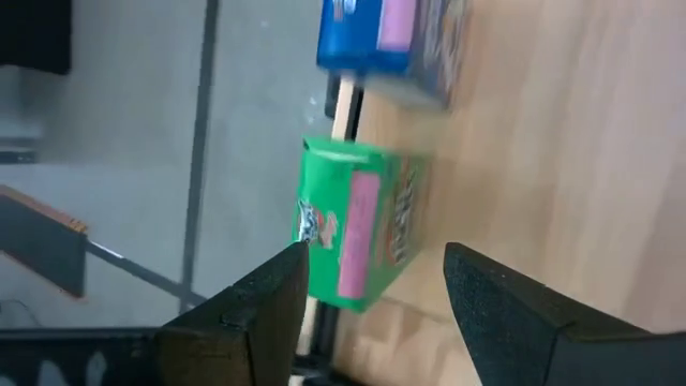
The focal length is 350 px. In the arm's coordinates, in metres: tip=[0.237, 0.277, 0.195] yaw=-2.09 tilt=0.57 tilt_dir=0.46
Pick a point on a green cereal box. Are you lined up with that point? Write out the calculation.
Green cereal box: at (359, 229)
Spot straight below the gripper: (464, 215)
Gap right in the image ≈ -0.020 m
Gap up in the image ≈ 0.003 m
Image right, in the arm's axes = (cos(yaw), sin(yaw)) = (cos(-2.09), sin(-2.09)) = (-0.496, -0.868)
Image up, in the arm's axes = (-sin(yaw), cos(yaw)) = (0.868, -0.496)
Move = gap right * image right + gap up * image up = -0.020 * (-0.496, -0.868) + 0.003 * (0.868, -0.496) = (0.013, 0.016) m
Goal = tip + move = (0.237, 0.277) + (0.013, 0.016) = (0.250, 0.293) m
Length of the move = sqrt(0.013^2 + 0.016^2) = 0.021 m
Lined up (within 0.02 m)? 0.021 >= 0.02, so no
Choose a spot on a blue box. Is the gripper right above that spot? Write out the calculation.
Blue box: at (391, 33)
Spot straight below the gripper: (464, 215)
Gap right in the image ≈ -0.004 m
Gap up in the image ≈ 0.080 m
Image right, in the arm's axes = (cos(yaw), sin(yaw)) = (cos(-2.09), sin(-2.09)) = (-0.496, -0.868)
Image up, in the arm's axes = (-sin(yaw), cos(yaw)) = (0.868, -0.496)
Move = gap right * image right + gap up * image up = -0.004 * (-0.496, -0.868) + 0.080 * (0.868, -0.496) = (0.071, -0.036) m
Goal = tip + move = (0.237, 0.277) + (0.071, -0.036) = (0.308, 0.241) m
Length of the move = sqrt(0.071^2 + (-0.036)^2) = 0.080 m
Lined up (within 0.02 m)? 0.080 >= 0.02, so no
